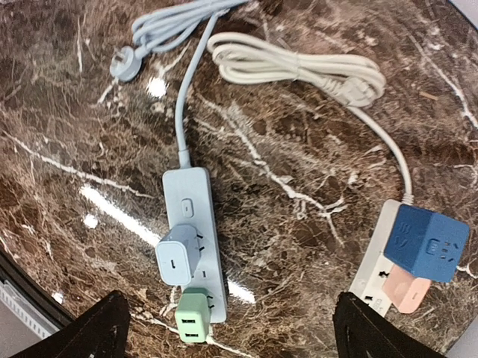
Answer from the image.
With respect to the TCP, which is closer, the green adapter or the white power strip near (188,198)? Use a full sentence. In the comparison of the green adapter and the white power strip near (188,198), the gripper's nearest is the green adapter.
